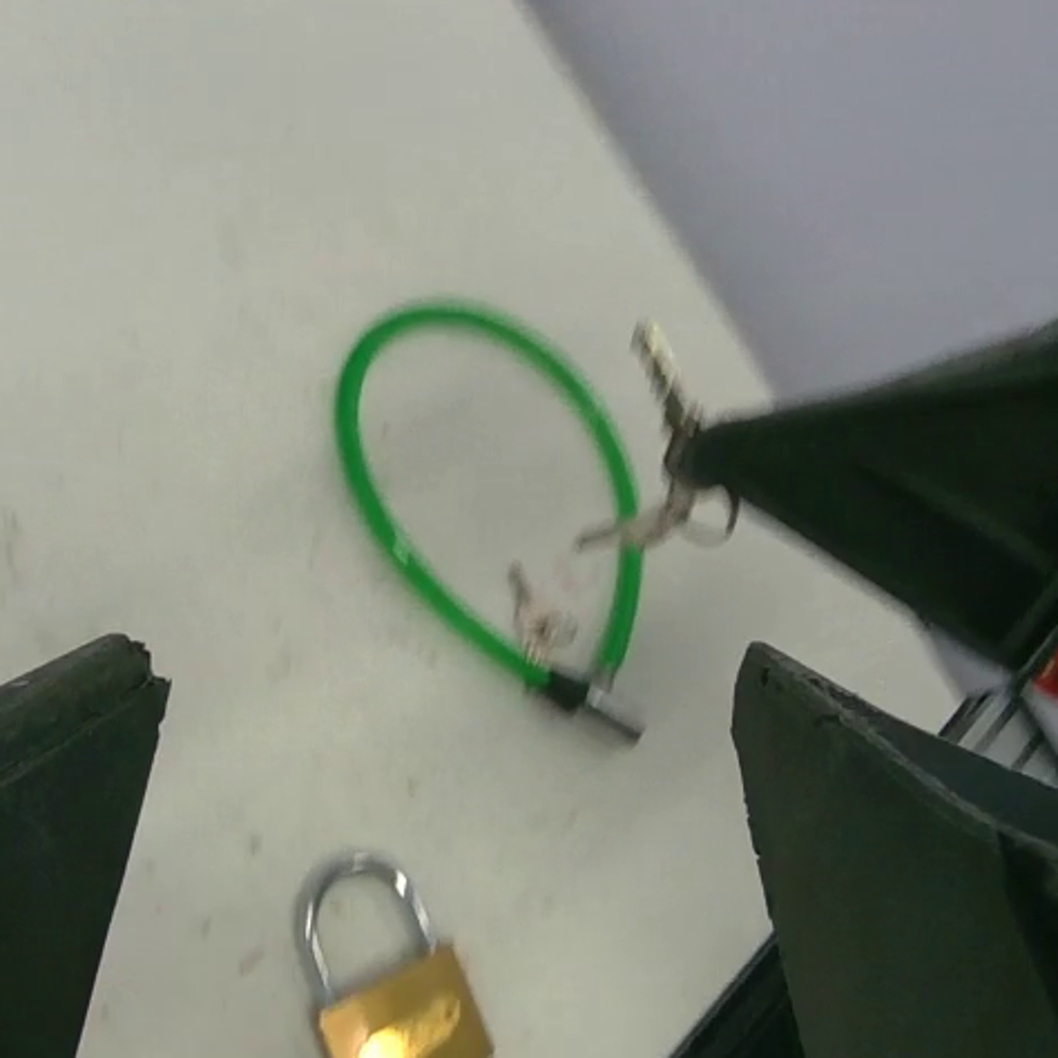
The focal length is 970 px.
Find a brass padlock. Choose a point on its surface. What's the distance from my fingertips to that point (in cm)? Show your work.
Where the fingertips would meet: pixel (437, 657), depth: about 14.9 cm
Brass padlock: pixel (400, 1025), depth: about 38.8 cm
Ahead = object depth - fingertip depth = 38.8 - 14.9 = 23.9 cm
Right of the fingertips: about -2.3 cm
Down from the fingertips: about 17.6 cm
Straight-line distance = sqrt(ahead^2 + right^2 + down^2) = sqrt(23.9^2 + (-2.3)^2 + 17.6^2) = 29.8 cm
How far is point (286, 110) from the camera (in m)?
0.558
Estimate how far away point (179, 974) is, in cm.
36.8
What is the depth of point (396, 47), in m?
0.627
